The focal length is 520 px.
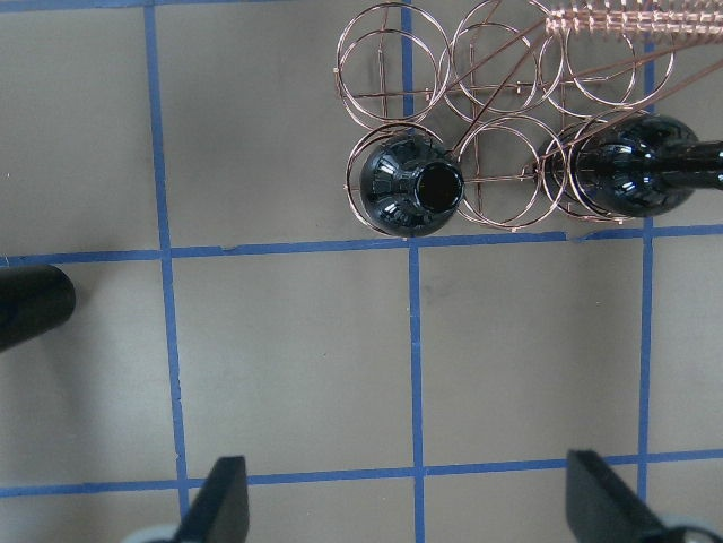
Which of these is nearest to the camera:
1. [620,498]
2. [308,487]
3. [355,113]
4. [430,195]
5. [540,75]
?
[620,498]

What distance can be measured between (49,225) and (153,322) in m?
0.137

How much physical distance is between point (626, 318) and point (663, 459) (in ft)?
0.527

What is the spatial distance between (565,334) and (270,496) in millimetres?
348

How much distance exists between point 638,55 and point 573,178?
7.98 inches

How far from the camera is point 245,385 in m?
0.531

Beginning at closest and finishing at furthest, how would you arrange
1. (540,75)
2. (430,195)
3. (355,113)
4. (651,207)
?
(430,195)
(651,207)
(540,75)
(355,113)

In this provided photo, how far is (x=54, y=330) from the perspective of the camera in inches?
20.41

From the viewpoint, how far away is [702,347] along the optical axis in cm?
54.2

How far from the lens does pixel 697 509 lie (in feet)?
1.838

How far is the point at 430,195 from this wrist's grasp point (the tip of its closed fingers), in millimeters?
145

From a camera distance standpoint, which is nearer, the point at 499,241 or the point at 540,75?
the point at 540,75

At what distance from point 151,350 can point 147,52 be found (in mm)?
288

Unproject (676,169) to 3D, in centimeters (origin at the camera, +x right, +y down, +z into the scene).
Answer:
(18.7, -6.0, 31.7)

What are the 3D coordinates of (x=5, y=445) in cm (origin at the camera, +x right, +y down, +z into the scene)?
(-37.1, 18.0, 52.9)

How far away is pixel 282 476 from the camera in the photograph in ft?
1.779

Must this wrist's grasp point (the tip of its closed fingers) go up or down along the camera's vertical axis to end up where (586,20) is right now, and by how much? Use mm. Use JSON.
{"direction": "up", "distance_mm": 153}

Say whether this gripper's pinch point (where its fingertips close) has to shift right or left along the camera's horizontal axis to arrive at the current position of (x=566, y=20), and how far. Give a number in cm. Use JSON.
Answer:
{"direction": "right", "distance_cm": 6.4}

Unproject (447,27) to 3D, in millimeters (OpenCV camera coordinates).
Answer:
(77, -232, 503)

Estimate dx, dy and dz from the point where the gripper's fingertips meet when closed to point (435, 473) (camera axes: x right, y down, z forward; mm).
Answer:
(60, 155, 387)

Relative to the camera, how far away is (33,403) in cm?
52.5

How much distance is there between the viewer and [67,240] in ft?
1.671

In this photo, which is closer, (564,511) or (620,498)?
(620,498)

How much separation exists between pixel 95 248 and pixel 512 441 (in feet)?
1.525

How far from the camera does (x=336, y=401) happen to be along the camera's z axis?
53.5 cm

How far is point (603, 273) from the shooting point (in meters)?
0.530

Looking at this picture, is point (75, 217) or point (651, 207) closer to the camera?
point (651, 207)
